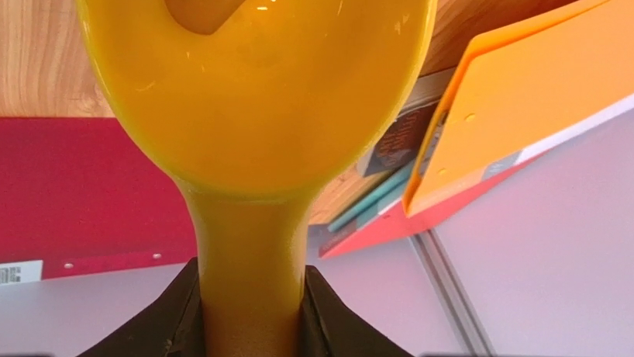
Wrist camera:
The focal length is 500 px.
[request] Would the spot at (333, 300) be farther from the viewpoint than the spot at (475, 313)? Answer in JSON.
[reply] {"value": false}
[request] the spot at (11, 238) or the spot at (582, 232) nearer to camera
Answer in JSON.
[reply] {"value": "spot at (11, 238)"}
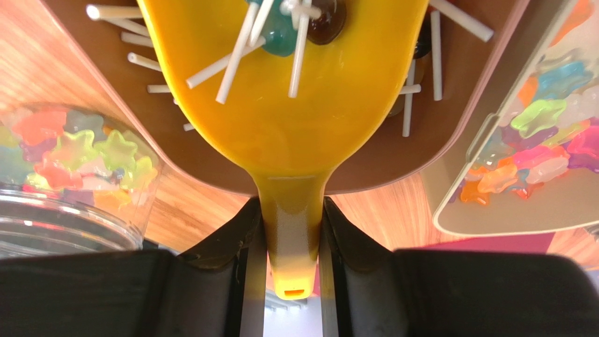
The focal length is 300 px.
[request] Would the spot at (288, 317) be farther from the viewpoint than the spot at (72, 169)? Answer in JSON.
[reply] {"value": true}
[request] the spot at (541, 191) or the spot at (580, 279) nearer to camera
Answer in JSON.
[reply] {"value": "spot at (580, 279)"}
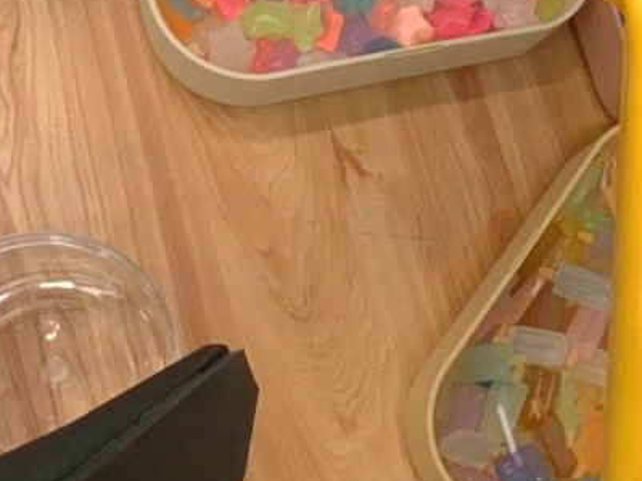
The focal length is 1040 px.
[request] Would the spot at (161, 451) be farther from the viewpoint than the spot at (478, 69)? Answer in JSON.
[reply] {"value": false}
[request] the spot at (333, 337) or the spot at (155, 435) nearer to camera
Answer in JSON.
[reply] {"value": "spot at (155, 435)"}
